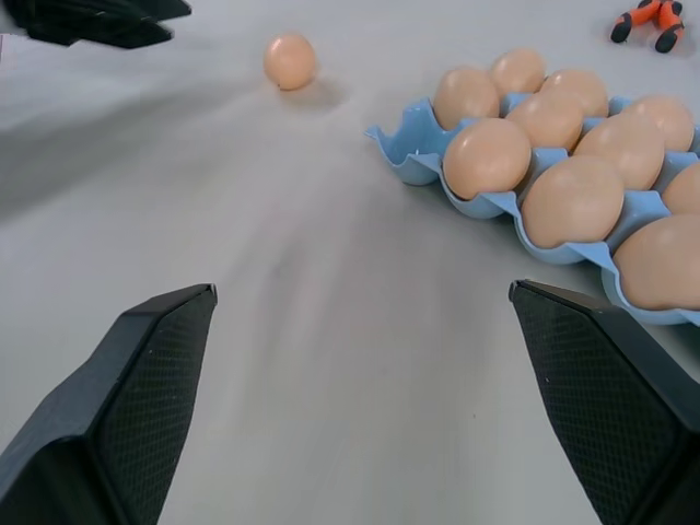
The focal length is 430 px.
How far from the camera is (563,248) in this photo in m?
0.20

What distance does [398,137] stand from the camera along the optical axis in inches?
10.48

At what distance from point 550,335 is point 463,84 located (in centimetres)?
22.7

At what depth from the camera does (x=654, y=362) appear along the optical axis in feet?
0.21

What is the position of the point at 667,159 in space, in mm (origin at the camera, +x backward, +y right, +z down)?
(-227, 172, -55)

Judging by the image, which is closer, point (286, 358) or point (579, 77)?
point (286, 358)

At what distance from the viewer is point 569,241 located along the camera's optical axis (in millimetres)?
201

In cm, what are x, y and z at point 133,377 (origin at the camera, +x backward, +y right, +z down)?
(-6.3, -3.1, 1.7)

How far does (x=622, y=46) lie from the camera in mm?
401

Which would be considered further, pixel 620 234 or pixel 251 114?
pixel 251 114

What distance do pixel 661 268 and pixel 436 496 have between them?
0.442 feet

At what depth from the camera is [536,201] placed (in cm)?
20.8

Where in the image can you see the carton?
(399,152)

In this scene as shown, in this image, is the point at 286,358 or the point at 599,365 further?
the point at 286,358

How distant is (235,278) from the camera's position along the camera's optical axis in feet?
0.71

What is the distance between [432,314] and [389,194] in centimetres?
9.0

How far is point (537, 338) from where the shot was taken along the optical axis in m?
0.09

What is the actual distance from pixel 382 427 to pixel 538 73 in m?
0.26
